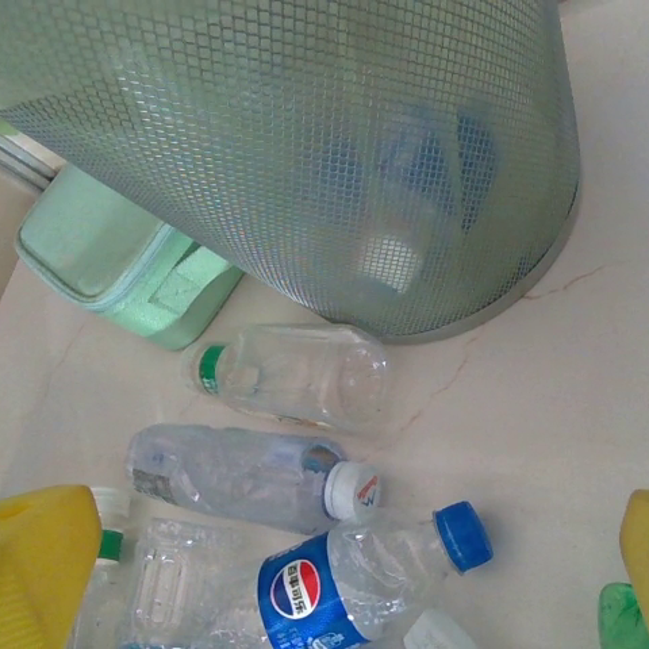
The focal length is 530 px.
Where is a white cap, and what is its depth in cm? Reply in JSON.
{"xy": [353, 487], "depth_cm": 27.9}
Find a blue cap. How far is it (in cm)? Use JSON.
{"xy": [468, 548], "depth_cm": 24.9}
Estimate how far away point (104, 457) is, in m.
0.449
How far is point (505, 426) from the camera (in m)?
0.292
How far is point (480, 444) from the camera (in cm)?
29.6
